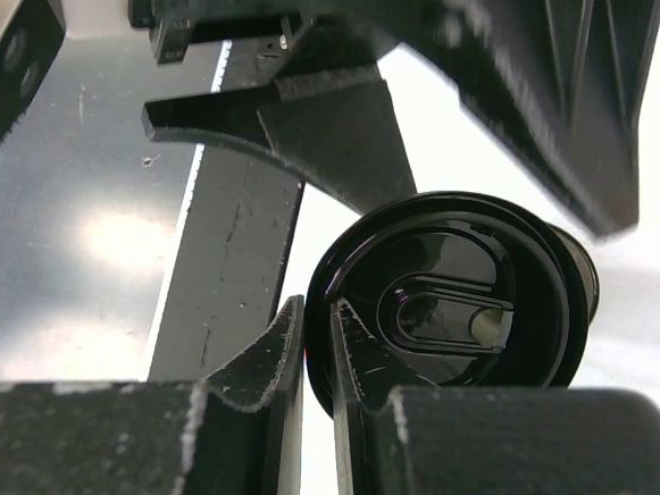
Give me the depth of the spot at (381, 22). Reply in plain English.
The scene depth at the spot at (381, 22) is 3 inches.
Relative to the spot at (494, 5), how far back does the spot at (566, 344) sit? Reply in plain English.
In this image, the spot at (566, 344) is behind the spot at (494, 5) by roughly 2 inches.
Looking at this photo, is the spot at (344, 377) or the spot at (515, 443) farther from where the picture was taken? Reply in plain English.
In this photo, of the spot at (344, 377) and the spot at (515, 443), the more distant one is the spot at (344, 377).
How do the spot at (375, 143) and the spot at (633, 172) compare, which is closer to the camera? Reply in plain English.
Weighing the spot at (375, 143) against the spot at (633, 172) for camera distance, the nearer is the spot at (633, 172).
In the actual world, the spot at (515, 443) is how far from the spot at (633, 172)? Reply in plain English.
The estimated distance from the spot at (633, 172) to the spot at (515, 443) is 4 inches.
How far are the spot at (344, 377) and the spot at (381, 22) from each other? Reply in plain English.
Taking depth into account, the spot at (344, 377) and the spot at (381, 22) are 3 inches apart.
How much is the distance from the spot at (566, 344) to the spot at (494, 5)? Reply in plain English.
The actual distance between the spot at (566, 344) and the spot at (494, 5) is close to 4 inches.
